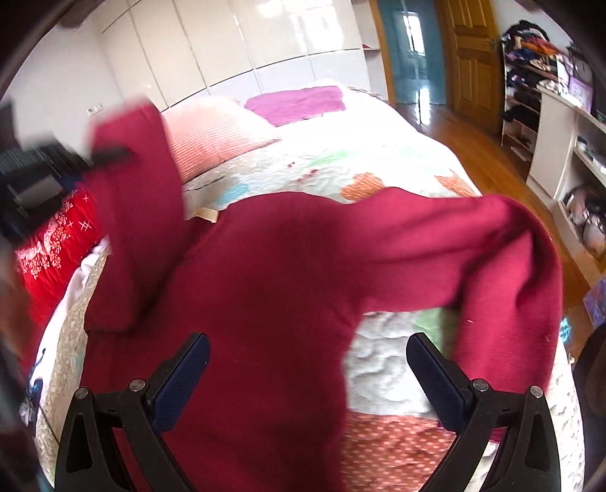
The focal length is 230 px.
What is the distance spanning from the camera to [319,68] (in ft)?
4.075

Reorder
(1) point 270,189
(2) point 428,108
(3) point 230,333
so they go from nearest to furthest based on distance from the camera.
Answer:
(3) point 230,333, (1) point 270,189, (2) point 428,108

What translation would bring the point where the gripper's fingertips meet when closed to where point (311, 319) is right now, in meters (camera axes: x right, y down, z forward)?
(0.003, 0.004, 0.041)

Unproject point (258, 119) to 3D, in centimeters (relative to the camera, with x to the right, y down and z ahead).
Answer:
(-10.1, -31.6, 42.1)

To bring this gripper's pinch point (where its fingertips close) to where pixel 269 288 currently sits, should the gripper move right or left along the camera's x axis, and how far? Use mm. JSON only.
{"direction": "left", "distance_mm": 32}

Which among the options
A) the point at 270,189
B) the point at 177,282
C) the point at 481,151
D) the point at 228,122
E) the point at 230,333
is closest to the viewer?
the point at 230,333

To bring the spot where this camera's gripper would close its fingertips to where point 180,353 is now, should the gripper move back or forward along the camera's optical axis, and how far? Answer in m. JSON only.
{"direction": "back", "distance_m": 0.048}

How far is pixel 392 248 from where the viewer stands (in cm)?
18.7

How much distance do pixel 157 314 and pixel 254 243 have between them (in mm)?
137

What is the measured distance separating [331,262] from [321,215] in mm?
62

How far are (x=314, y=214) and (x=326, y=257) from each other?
6.3cm

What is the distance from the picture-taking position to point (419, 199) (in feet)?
0.666

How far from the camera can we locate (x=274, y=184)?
13.00 inches

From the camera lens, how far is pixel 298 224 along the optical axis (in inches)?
9.39

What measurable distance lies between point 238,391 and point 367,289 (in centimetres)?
12.4

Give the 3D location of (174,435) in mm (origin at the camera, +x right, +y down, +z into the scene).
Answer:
(-107, 138, 128)

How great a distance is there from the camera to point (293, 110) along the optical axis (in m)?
0.545

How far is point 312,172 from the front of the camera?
315 millimetres

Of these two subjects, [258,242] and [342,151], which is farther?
[342,151]

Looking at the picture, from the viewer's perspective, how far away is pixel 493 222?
16.5cm

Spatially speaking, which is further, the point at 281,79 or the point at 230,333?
the point at 281,79

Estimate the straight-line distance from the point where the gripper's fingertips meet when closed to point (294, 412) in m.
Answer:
0.061

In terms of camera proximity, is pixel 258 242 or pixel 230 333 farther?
pixel 258 242

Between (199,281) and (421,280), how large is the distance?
21.5 cm

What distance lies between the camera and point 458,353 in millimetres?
123

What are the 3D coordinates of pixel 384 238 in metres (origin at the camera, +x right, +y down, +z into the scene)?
(0.069, -0.024, 0.193)

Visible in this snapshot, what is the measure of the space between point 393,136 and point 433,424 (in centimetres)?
42.5
